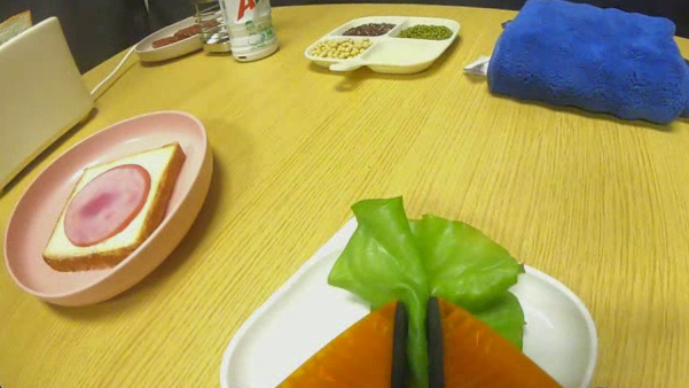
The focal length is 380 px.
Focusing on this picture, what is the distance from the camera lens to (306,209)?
0.783 feet

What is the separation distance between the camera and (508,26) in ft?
0.91

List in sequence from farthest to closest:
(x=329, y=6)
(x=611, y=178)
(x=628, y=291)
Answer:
(x=329, y=6)
(x=611, y=178)
(x=628, y=291)

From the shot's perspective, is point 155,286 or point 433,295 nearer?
point 433,295

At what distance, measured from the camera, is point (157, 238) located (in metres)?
0.19

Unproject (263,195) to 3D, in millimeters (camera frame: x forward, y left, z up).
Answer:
(257, 57, -2)

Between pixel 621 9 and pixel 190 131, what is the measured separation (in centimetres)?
72.4

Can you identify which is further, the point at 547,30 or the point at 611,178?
the point at 547,30

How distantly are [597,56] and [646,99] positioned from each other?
0.183 ft

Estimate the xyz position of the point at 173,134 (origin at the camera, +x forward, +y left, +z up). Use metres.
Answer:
(0.301, 0.151, 0.054)

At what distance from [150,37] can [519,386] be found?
78.6 centimetres

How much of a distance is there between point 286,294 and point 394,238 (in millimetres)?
66

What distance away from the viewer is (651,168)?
7.70 inches

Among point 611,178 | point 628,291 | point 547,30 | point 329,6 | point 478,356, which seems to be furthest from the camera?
point 329,6

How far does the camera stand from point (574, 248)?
0.17 metres

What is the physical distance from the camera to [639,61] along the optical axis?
208 millimetres

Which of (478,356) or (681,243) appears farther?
(681,243)

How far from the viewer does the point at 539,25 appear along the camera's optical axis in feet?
0.85

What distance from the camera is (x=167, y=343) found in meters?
0.18

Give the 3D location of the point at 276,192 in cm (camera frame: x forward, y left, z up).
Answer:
(25.7, 4.7, 0.1)

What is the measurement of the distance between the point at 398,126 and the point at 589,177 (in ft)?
0.50

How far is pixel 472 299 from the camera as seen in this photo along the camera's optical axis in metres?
0.14

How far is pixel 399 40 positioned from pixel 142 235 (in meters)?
0.34
